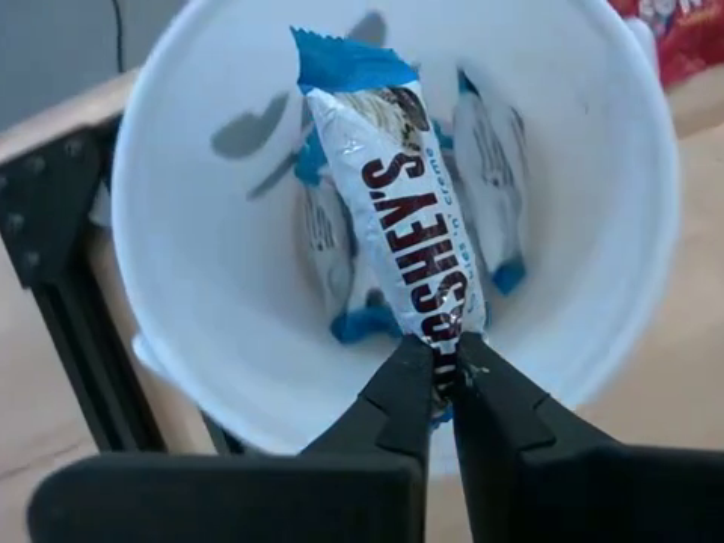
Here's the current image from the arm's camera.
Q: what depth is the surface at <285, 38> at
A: 152mm
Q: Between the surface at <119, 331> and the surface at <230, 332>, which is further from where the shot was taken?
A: the surface at <119, 331>
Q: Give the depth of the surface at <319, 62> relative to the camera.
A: 101mm
